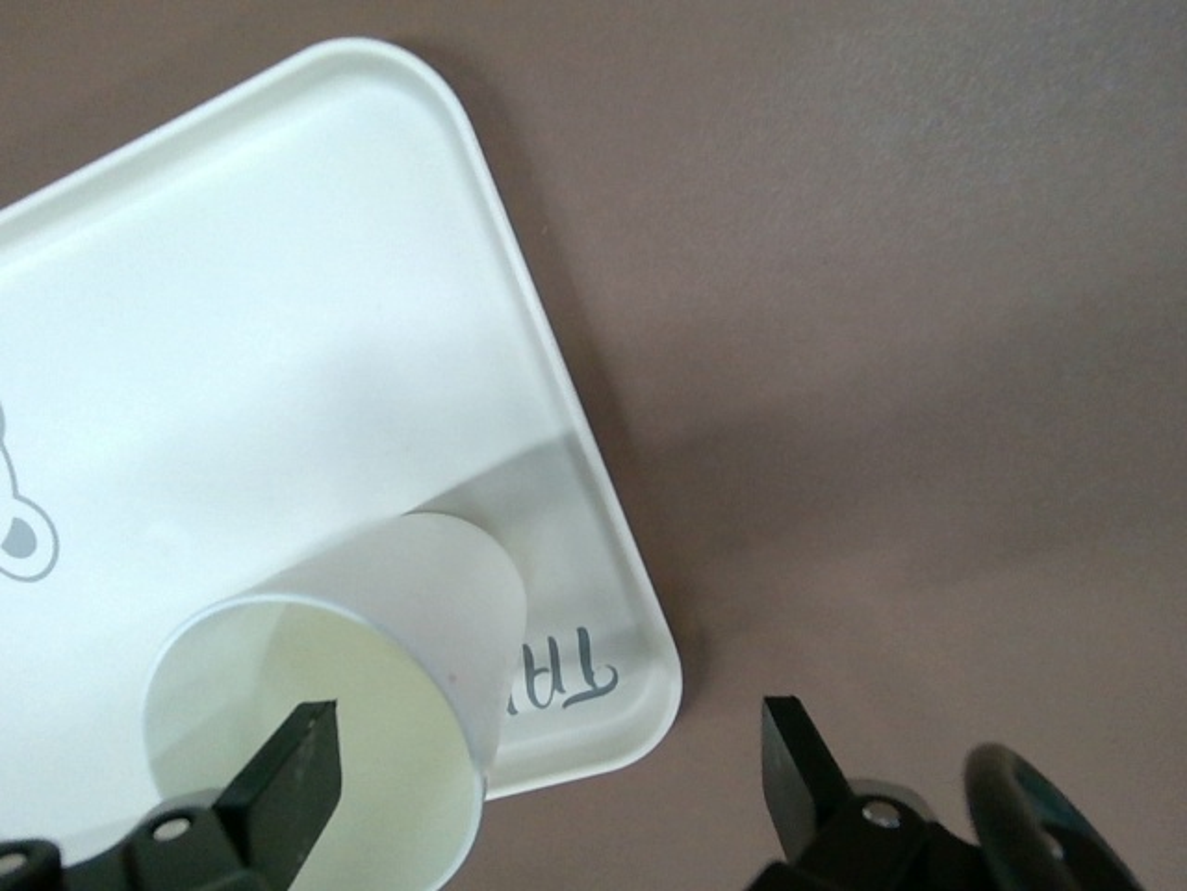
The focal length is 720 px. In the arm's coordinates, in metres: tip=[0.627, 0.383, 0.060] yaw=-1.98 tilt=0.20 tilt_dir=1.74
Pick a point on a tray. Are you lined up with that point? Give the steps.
Tray: pixel (280, 335)
Spot straight below the gripper: (592, 599)
Gap right in the picture ≈ -0.094 m
Gap up in the picture ≈ 0.081 m
Picture right, in the arm's axes = (cos(yaw), sin(yaw)) = (cos(-1.98), sin(-1.98)) = (-0.398, -0.917)
Picture up, in the arm's axes = (-sin(yaw), cos(yaw)) = (0.917, -0.398)
Move = gap right · picture right + gap up · picture up = -0.094 · (-0.398, -0.917) + 0.081 · (0.917, -0.398) = (0.112, 0.054) m
Target = tip + move = (0.627, 0.383) + (0.112, 0.054) = (0.739, 0.437) m
Length of the move = √(0.112² + 0.054²) = 0.124 m
Lined up (within 0.02 m)? 0.124 ≥ 0.02, so no
